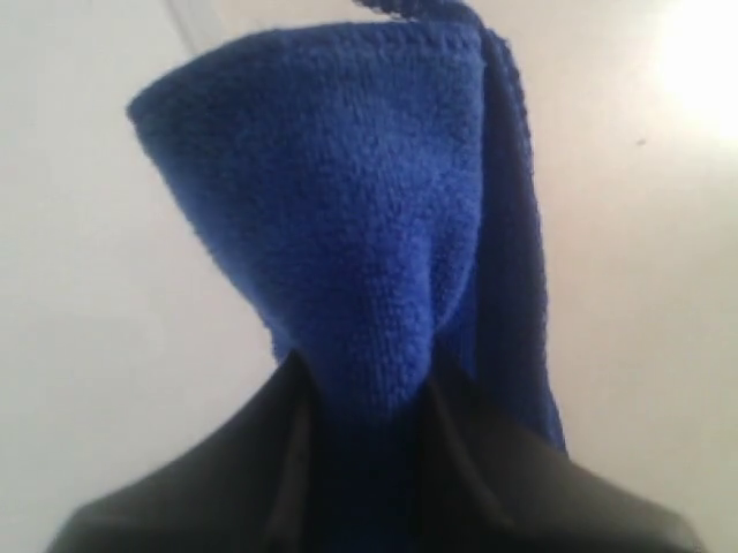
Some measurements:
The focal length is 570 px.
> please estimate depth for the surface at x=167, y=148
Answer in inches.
3.7 inches
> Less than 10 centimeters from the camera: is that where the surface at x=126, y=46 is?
no
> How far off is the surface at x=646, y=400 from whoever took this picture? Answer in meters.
0.274 meters
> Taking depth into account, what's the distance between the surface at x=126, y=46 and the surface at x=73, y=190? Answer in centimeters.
5.6 centimeters
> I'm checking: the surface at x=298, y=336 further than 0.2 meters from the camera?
no
